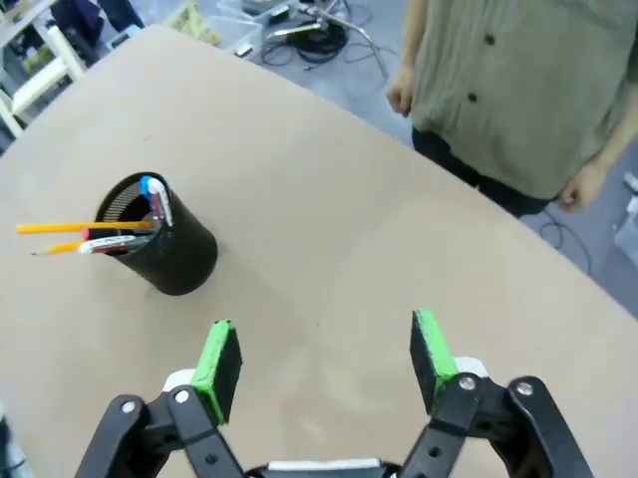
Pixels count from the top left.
- Check which of the point at (297, 147) and the point at (332, 259) is farther from the camera.
- The point at (297, 147)
- what depth is the point at (188, 357) at
- 312 millimetres
- Between the point at (284, 134) and the point at (99, 209), which is nearer the lens?
- The point at (99, 209)
- how far away is the point at (59, 301) from the camera in this shot
- 358 millimetres
- Depth estimate for the point at (74, 328), please.
- 341 millimetres
- How far would I have to move to get from the point at (188, 357) to the point at (59, 301) in a straight line?
- 203 millimetres
